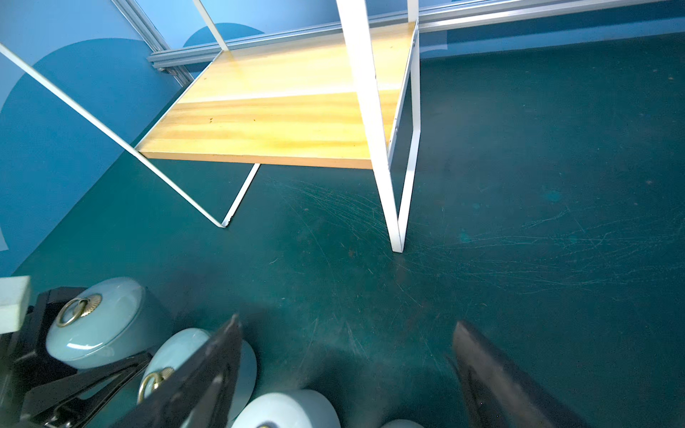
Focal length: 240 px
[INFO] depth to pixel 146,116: 707 mm.
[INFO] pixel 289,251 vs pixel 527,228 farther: Pixel 289,251.
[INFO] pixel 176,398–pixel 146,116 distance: 886 mm.
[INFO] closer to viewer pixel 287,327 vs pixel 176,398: Pixel 176,398.
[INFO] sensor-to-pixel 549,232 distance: 278 mm.
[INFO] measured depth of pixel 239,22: 584 mm.
